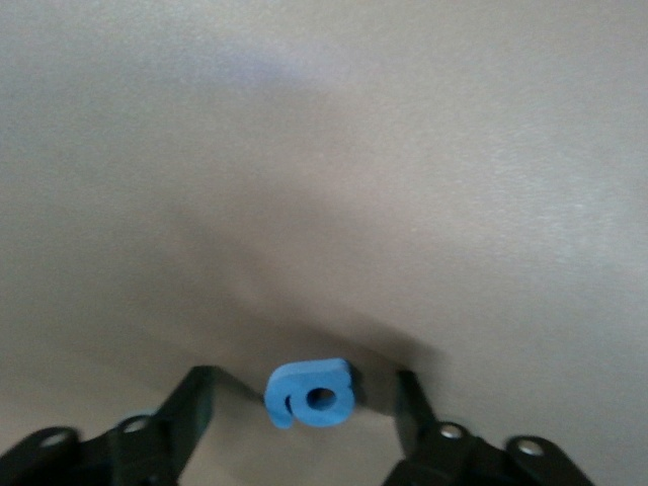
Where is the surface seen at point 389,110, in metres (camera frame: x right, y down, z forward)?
(0.020, -0.044, 0.127)

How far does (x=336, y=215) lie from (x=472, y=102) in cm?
5.7

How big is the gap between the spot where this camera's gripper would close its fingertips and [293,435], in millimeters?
16

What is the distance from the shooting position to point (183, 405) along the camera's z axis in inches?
4.99

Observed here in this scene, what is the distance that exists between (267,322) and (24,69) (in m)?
0.118

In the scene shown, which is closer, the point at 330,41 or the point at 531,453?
the point at 531,453

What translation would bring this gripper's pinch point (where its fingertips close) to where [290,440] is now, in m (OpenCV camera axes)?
(-0.005, 0.016, -0.006)

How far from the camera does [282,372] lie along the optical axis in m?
0.145

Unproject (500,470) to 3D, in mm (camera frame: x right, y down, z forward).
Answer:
(45, 58, 101)

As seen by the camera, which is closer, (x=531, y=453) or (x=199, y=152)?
(x=531, y=453)

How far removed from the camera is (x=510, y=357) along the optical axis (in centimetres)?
14.5

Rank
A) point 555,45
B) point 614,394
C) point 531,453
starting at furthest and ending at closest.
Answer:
point 614,394, point 555,45, point 531,453

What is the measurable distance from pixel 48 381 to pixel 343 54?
0.553ft

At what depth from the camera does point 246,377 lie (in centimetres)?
15.2

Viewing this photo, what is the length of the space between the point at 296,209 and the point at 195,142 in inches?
1.59

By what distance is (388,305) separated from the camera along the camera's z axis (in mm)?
142

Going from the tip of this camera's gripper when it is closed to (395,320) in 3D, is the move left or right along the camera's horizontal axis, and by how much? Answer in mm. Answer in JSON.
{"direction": "right", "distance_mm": 35}

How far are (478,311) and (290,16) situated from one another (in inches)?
4.63

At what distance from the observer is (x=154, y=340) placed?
0.494 feet

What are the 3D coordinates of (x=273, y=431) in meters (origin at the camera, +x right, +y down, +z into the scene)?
(-0.022, 0.075, 0.158)

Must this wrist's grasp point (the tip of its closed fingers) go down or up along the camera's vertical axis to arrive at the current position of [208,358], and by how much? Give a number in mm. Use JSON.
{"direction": "up", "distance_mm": 19}

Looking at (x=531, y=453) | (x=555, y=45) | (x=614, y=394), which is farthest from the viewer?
(x=614, y=394)

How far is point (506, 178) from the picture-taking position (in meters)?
0.130

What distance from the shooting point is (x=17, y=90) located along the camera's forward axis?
131mm

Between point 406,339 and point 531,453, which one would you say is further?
point 406,339

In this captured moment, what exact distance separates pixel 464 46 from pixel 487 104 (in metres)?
0.019

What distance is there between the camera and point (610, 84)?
4.80 inches
